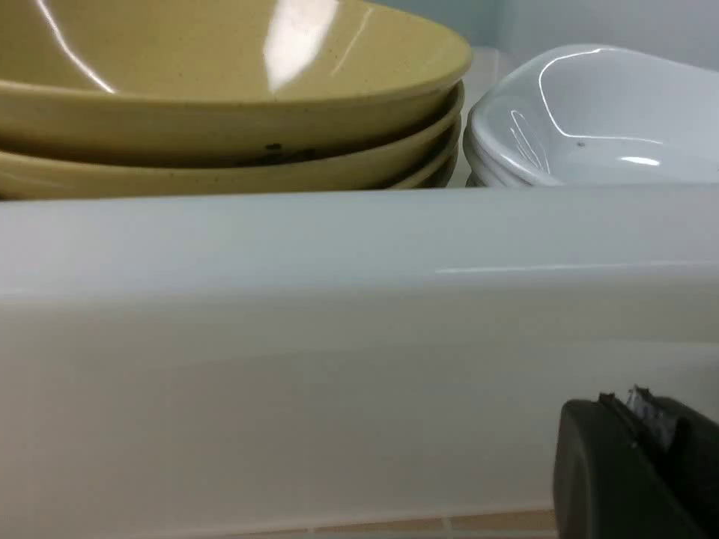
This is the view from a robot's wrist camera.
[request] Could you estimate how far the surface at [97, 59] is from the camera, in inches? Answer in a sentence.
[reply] From the viewpoint of this photo, the surface at [97, 59] is 12.8 in away.
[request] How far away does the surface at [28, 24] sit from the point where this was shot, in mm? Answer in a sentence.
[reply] The surface at [28, 24] lies at roughly 305 mm from the camera.
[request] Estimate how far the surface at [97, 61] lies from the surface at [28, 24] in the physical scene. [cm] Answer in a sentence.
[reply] A straight line from the surface at [28, 24] to the surface at [97, 61] would be 3.2 cm long.
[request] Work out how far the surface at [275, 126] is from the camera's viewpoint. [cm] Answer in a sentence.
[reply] The distance between the lens and the surface at [275, 126] is 18.9 cm.
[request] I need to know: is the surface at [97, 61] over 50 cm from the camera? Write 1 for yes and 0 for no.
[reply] 0
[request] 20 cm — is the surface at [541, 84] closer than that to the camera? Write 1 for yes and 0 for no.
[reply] 0
